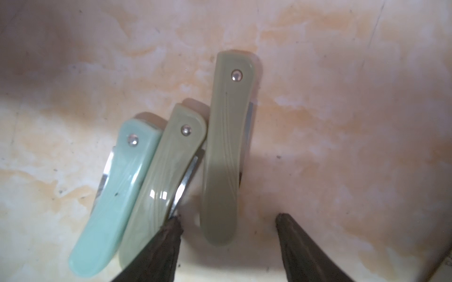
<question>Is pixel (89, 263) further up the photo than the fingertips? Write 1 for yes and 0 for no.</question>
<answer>0.</answer>
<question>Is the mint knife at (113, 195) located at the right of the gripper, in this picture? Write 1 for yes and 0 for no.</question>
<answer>0</answer>
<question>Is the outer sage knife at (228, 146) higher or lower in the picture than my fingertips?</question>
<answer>In the picture, the outer sage knife at (228, 146) appears higher than the fingertips.</answer>
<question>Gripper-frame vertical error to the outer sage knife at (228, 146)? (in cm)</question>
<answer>Move the gripper 4.6 centimeters up.</answer>
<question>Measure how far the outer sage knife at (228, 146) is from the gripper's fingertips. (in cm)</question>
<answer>I'd put it at 4.8 centimeters.</answer>
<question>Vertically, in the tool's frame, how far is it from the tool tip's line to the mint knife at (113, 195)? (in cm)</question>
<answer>2.2 centimeters up.</answer>
